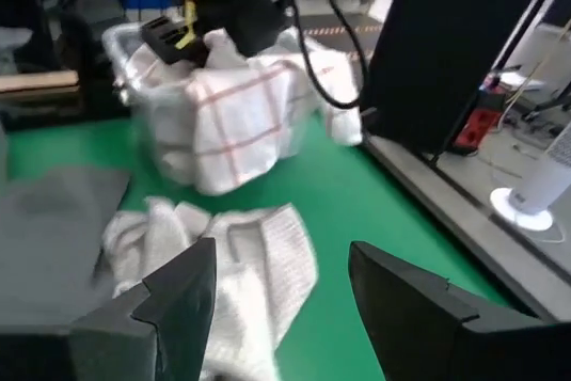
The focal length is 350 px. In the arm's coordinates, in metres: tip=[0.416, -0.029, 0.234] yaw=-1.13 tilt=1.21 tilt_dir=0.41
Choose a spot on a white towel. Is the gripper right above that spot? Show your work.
White towel: pixel (226, 262)
Spot straight below the gripper: below the picture
Gap right in the picture ≈ -0.023 m
Gap up in the picture ≈ 0.146 m
Picture right, in the arm's axes = (cos(yaw), sin(yaw)) = (cos(-1.13), sin(-1.13)) = (0.427, -0.904)
Picture up, in the arm's axes = (-sin(yaw), cos(yaw)) = (0.904, 0.427)
Move = gap right · picture right + gap up · picture up = -0.023 · (0.427, -0.904) + 0.146 · (0.904, 0.427) = (0.122, 0.083) m
Goal = tip + move = (0.416, -0.029) + (0.122, 0.083) = (0.538, 0.054) m
Length of the move = √(0.122² + 0.083²) = 0.148 m
Lined up (within 0.02 m)? 0.148 ≥ 0.02, so no
